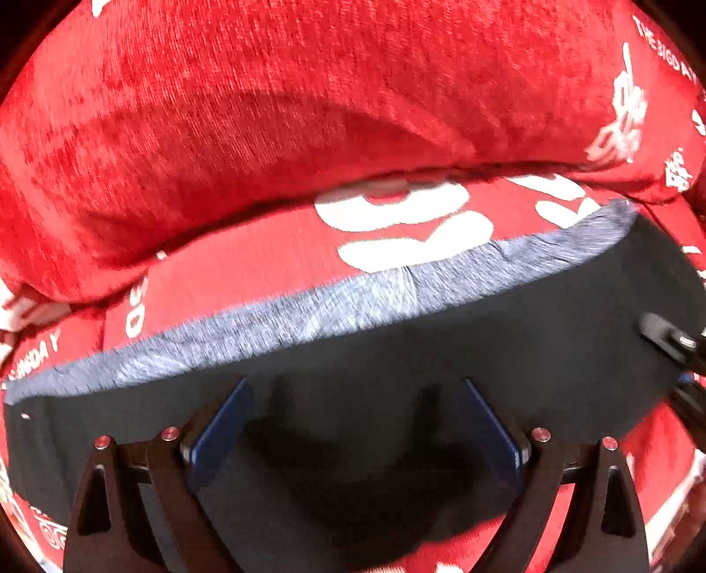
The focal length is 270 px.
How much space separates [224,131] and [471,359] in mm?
175

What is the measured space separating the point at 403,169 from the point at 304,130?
8.3 centimetres

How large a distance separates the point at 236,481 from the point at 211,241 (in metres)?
0.160

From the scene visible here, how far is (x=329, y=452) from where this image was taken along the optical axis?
11.6cm

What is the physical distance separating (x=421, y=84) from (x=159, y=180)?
156 millimetres

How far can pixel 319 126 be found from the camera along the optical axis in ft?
0.404

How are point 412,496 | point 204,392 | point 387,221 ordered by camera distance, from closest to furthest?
point 412,496, point 204,392, point 387,221

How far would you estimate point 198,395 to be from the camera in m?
0.136

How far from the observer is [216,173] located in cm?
13.2

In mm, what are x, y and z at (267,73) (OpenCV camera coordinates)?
(-40, -104, 87)

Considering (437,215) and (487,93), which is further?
(437,215)

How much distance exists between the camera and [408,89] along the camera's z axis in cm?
11.1

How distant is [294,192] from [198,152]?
74 mm

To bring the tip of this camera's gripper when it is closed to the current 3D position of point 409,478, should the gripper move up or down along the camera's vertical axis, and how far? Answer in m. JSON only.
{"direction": "down", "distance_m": 0.048}

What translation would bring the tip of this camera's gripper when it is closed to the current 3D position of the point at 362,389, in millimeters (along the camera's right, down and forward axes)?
(3, 10, 0)

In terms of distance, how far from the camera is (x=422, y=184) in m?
0.191

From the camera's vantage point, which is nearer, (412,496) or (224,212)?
(412,496)

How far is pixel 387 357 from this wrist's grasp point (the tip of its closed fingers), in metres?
0.019

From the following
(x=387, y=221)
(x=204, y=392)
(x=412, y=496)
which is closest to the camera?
(x=412, y=496)

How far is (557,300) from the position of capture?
14.3cm

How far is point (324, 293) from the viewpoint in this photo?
0.516ft

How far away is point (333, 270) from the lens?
164 mm

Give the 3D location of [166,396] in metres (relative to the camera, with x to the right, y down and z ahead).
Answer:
(-0.121, 0.061, 0.136)

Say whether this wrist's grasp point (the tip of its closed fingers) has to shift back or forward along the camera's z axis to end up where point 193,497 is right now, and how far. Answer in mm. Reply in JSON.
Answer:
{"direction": "back", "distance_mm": 85}

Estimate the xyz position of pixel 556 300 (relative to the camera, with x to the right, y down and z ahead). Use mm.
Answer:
(131, 0, 143)

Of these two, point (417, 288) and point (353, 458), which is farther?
point (417, 288)

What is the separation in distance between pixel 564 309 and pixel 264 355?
0.189 meters
